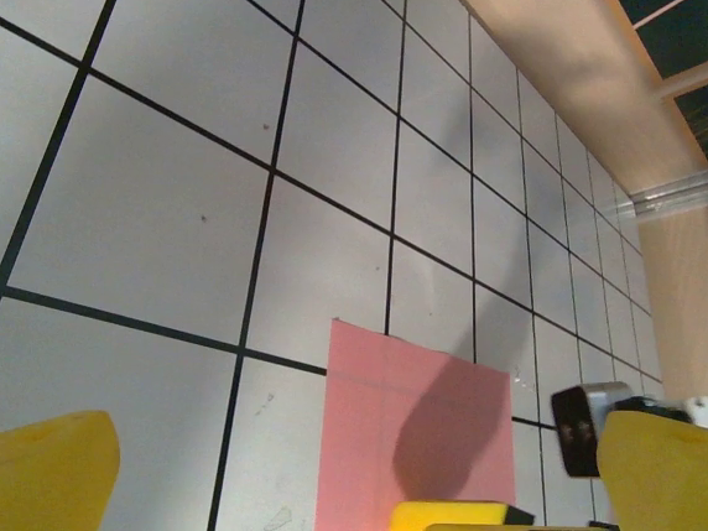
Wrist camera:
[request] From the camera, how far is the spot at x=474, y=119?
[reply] 0.458 m.
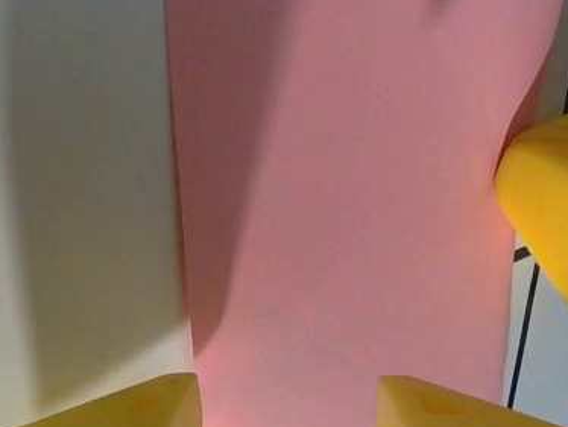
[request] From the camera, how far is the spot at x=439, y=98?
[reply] 0.123 m.
